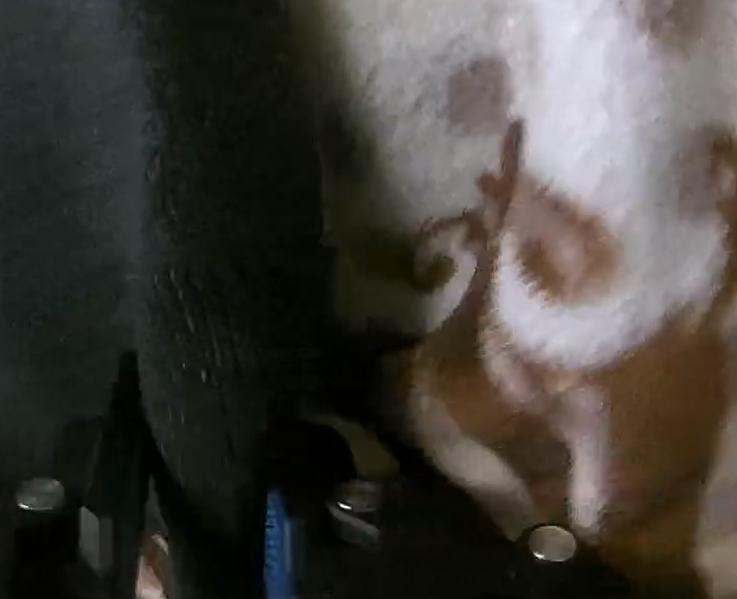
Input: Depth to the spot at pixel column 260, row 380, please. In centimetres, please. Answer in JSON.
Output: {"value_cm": 9.9}
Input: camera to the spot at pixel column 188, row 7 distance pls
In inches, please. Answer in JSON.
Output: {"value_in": 3.2}
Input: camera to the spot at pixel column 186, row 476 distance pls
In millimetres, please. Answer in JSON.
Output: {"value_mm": 98}
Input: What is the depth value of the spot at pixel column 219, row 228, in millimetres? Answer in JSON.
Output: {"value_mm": 92}
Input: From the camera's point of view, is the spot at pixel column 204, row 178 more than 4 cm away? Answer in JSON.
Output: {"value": true}
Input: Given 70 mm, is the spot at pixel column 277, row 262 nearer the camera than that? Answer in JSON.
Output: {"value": false}
